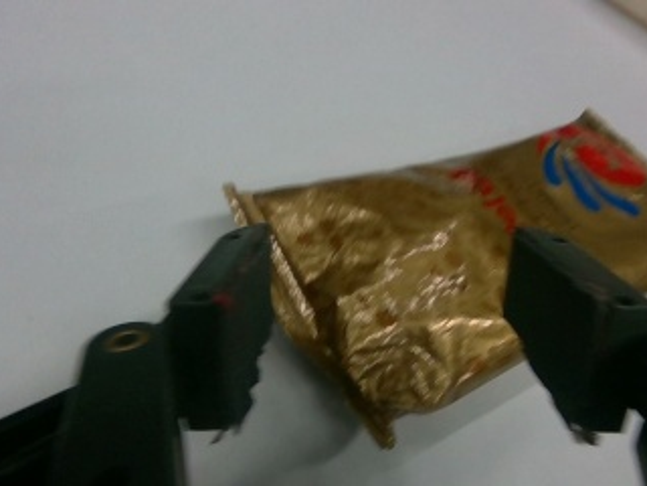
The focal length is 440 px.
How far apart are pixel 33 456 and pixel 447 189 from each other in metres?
0.137

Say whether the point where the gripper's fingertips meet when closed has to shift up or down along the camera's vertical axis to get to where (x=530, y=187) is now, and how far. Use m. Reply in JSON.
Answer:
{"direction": "up", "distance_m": 0.029}

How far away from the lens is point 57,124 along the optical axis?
18.9cm

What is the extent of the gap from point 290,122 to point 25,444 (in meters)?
0.170

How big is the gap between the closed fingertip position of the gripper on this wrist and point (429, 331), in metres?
0.024

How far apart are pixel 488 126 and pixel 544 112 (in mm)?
44

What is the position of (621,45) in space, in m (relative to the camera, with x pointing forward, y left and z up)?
(0.311, -0.222, 0.147)

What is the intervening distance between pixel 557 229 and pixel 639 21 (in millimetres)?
298

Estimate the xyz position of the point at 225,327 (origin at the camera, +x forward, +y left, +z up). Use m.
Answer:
(0.071, 0.016, -0.013)

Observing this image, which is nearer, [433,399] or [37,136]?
[433,399]

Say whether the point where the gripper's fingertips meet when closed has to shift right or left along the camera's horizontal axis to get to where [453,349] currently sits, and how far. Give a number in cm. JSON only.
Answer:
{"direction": "right", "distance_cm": 2.0}

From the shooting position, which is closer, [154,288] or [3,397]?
[3,397]

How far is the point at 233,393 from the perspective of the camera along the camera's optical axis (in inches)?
2.92

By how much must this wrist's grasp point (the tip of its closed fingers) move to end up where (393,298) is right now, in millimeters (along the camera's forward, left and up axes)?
(15, -4, -9)

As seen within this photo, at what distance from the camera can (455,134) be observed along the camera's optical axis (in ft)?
0.727

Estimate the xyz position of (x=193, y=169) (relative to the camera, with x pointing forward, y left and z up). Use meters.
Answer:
(0.184, 0.053, 0.030)

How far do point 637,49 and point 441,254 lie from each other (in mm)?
301

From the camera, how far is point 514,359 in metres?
0.118

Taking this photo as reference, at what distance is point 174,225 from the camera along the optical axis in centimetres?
16.7

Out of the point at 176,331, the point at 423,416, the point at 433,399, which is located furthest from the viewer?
the point at 423,416

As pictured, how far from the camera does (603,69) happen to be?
0.285 meters

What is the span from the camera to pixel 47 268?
0.150 metres

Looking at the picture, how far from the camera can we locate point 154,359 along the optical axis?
65 mm

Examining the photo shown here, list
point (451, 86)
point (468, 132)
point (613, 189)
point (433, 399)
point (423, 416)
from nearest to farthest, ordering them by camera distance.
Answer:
point (433, 399), point (423, 416), point (613, 189), point (468, 132), point (451, 86)

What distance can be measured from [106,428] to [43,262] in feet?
0.390

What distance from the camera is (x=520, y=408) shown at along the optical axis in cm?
14.1
